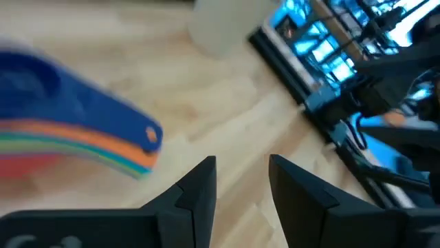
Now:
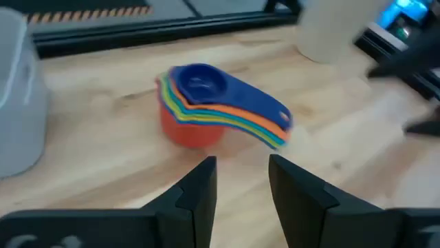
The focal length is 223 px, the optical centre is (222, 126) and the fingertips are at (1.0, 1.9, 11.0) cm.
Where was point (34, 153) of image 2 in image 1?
out of view
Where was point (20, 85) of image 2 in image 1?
out of view
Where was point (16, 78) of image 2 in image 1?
out of view
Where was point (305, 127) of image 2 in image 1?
[185, 135]
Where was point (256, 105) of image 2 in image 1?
[107, 120]
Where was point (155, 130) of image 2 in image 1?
out of view
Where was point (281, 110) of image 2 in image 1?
[149, 125]
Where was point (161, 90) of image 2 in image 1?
out of view
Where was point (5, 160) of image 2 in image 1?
out of view
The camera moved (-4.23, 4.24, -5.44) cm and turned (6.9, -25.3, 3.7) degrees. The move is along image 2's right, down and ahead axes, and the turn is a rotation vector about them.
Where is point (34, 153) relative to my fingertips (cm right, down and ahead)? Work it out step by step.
Match in image 1: out of view, so can't triangulate
Depth by eye ≈ 21.4 cm
Right of the camera ≈ -18.3 cm
Down from the camera ≈ 2.7 cm
Offset = (right, down, depth) − fingertips = (-18.3, 2.7, 21.4) − (1.0, 1.9, 11.0) = (-19.3, 0.8, 10.4) cm
Between the fingers? no
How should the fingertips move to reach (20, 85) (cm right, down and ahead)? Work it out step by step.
Match in image 1: out of view, so can't triangulate
Depth by eye ≈ 19.2 cm
Right of the camera = (x − centre x) × depth ÷ focal length = (20 − 222) × 19.2 ÷ 223 = -17.4 cm
Down from the camera = (y − centre y) × depth ÷ focal length = (85 − 126) × 19.2 ÷ 223 = -3.5 cm
Offset = (right, down, depth) − fingertips = (-17.4, -3.5, 19.2) − (1.0, 1.9, 11.0) = (-18.4, -5.4, 8.2) cm
Between the fingers? no
